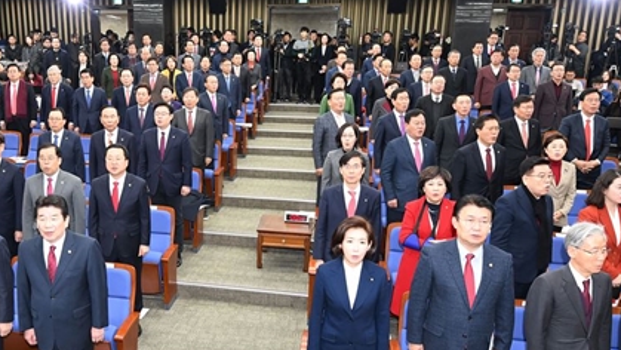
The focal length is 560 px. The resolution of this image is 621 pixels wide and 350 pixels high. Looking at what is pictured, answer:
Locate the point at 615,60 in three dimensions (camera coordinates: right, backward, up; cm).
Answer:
(621, -1219, 232)

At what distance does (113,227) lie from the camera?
3961 mm

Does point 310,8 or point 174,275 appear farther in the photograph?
point 310,8

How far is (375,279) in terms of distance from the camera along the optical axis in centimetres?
275

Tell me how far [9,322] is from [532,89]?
23.0ft

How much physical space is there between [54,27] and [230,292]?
45.2 ft

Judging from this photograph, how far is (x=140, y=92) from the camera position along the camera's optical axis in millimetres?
5900

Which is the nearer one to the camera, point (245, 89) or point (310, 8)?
point (245, 89)

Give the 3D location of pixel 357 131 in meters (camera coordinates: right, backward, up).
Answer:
(0.39, -4.82, 0.37)

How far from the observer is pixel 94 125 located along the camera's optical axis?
6.95 metres

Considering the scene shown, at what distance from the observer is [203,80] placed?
8333mm

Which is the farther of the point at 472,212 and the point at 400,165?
the point at 400,165

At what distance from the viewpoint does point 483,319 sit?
282 cm

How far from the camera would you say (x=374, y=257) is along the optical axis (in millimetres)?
2982

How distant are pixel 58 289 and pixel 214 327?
172 cm

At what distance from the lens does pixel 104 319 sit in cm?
300

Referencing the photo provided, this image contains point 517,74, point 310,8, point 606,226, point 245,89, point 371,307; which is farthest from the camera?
point 310,8

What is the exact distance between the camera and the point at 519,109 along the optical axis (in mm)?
5242

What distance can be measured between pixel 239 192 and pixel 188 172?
185 centimetres

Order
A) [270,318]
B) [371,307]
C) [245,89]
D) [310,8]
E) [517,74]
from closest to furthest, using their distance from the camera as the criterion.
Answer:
1. [371,307]
2. [270,318]
3. [517,74]
4. [245,89]
5. [310,8]

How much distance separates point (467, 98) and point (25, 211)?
12.7ft

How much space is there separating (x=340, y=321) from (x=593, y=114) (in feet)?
12.6

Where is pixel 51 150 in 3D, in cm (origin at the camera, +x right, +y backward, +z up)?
(-186, -385, 18)
